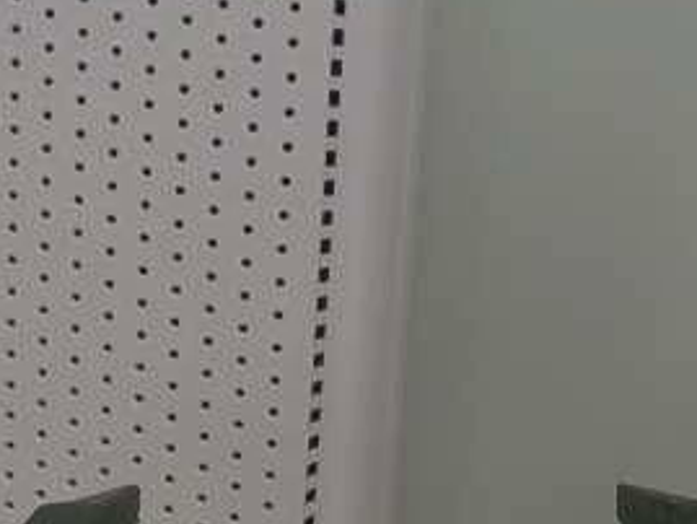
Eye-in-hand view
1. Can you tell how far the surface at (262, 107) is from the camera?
approximately 0.492 m
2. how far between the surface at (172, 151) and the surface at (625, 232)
approximately 0.588 m
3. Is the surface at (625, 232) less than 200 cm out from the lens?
yes
